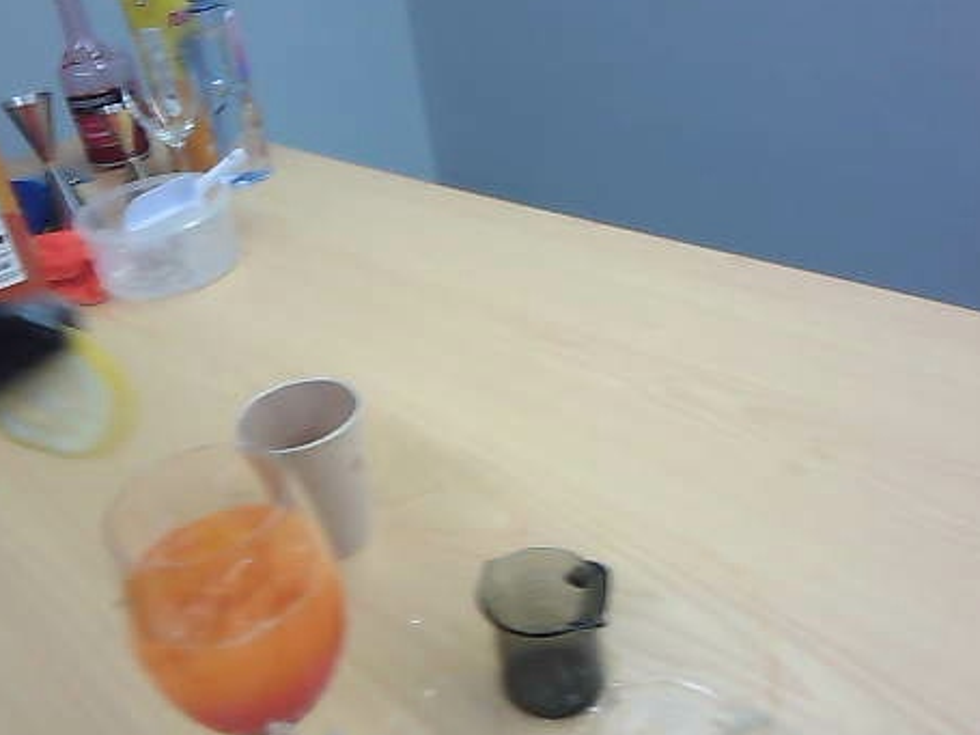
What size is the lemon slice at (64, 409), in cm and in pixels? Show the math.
Real size ≈ 3.8 cm
Edge pixels: (26, 445), (115, 363)
Size in the image = √((115 − 26)² + (445 − 363)²) = 121 px
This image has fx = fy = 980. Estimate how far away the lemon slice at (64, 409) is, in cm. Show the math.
Depth = focal length × real size ÷ size in the image = 980 × 3.8 ÷ 121 = 30.8 cm
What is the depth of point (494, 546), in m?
0.58
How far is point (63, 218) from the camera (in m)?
1.10
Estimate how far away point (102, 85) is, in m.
1.19
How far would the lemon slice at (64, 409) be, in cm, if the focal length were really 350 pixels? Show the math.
Depth = focal length × real size ÷ size in the image = 350 × 3.8 ÷ 121 = 11.0 cm
